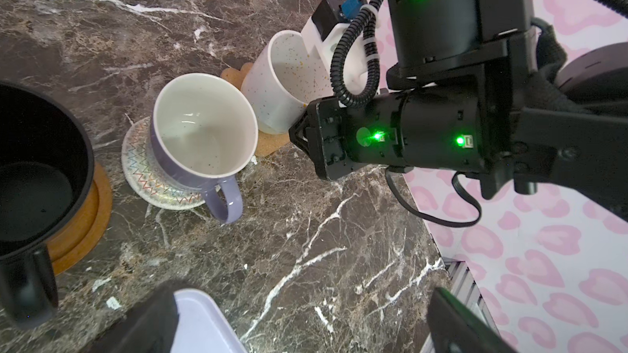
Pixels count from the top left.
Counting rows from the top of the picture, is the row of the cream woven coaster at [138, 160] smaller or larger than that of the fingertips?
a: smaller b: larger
a

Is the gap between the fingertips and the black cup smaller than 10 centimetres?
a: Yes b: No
b

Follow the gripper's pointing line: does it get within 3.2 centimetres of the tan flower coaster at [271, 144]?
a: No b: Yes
a

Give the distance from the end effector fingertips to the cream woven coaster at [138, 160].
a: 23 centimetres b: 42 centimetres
a

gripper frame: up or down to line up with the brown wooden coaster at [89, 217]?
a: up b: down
b

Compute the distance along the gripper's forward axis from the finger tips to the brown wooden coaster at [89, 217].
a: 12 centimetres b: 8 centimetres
a

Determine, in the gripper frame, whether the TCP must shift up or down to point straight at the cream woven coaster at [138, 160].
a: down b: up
a

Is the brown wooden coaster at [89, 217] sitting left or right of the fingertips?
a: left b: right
a

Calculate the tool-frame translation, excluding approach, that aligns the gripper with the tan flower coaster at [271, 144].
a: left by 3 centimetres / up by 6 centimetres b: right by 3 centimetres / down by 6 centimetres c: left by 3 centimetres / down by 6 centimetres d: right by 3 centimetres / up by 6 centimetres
c

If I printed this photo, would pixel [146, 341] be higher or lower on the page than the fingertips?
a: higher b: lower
b

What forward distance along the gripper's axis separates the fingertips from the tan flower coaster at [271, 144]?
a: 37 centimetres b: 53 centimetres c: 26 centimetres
c

